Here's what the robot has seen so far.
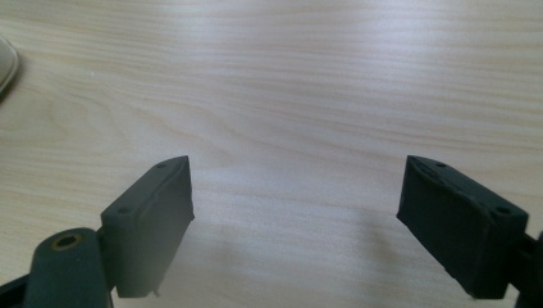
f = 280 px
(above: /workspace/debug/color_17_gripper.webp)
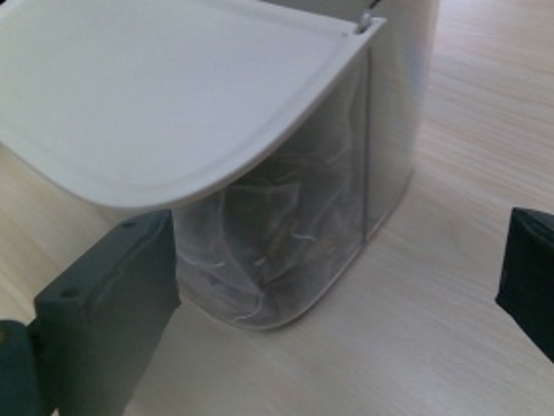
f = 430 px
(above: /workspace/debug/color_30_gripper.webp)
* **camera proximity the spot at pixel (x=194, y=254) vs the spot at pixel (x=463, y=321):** the spot at pixel (x=194, y=254)
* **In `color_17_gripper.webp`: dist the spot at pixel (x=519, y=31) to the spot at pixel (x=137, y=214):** 0.228 m
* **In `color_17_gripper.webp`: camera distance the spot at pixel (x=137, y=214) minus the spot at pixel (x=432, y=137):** -0.072 m
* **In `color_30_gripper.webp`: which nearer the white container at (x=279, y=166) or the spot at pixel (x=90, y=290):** the spot at pixel (x=90, y=290)
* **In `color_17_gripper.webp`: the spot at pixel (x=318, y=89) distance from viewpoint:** 0.156 m
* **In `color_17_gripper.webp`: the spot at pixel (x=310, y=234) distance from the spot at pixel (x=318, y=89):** 0.081 m
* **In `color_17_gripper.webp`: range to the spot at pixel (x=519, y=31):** 0.169 m
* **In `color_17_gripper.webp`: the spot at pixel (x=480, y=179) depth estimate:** 0.125 m
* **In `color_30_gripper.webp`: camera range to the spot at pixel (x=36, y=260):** 0.251 m
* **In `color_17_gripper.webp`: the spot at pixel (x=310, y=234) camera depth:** 0.118 m
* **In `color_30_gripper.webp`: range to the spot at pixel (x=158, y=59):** 0.148 m
